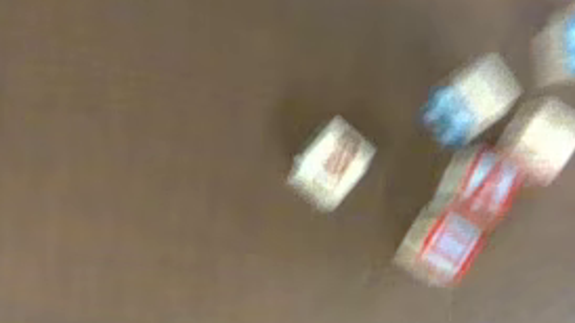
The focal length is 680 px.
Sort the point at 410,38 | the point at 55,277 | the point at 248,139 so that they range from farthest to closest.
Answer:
1. the point at 410,38
2. the point at 248,139
3. the point at 55,277

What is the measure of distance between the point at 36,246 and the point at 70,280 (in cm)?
2.9

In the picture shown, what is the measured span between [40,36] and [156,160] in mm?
103

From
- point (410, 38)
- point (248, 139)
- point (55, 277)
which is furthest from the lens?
point (410, 38)

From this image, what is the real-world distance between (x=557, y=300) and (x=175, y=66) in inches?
10.99

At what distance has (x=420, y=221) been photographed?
0.427m

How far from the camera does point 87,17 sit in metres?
0.411

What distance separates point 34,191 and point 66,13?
11.0 centimetres

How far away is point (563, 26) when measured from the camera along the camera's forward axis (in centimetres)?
44.0

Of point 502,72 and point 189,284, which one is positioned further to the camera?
point 502,72

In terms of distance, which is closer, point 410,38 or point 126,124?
point 126,124

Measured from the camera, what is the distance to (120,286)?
397 millimetres

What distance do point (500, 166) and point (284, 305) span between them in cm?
14.9

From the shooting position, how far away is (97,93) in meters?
0.407

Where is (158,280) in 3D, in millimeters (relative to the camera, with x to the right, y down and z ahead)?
(-78, 71, 402)

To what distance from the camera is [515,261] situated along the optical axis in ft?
1.482

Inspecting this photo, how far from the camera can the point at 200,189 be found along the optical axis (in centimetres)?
41.4

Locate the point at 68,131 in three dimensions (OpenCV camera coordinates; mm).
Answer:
(-133, -19, 401)

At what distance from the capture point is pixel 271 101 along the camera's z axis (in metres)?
0.429

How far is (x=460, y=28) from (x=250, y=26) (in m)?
0.132

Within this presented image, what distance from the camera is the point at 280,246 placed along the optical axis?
421 mm

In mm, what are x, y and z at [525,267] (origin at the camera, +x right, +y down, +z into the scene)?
(145, 67, 453)

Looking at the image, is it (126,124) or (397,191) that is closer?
(126,124)
